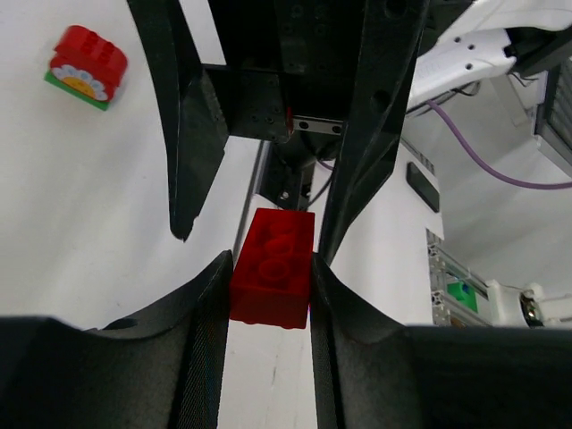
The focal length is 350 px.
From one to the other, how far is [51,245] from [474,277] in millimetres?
946

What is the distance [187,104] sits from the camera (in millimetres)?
168

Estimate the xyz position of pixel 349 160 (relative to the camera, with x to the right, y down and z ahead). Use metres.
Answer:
(0.026, -0.023, 0.144)

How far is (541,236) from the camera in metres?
1.323

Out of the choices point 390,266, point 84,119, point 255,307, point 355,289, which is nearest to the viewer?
point 255,307

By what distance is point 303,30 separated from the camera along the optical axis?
150 mm

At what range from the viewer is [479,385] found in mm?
31

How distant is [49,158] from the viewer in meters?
0.342

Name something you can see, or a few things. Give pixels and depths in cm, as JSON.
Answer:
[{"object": "red brick", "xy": [273, 267], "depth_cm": 13.7}]

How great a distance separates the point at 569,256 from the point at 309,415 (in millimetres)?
1446

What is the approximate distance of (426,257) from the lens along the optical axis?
2.716 feet

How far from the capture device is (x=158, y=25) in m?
0.148

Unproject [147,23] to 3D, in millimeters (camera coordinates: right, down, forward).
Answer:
(-59, -83, 150)

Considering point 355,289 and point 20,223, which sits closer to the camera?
point 20,223

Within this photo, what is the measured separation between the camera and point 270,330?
0.453 metres

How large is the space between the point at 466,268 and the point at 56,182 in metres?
0.918

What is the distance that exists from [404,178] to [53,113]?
2.475ft

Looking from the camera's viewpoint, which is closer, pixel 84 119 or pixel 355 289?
pixel 84 119
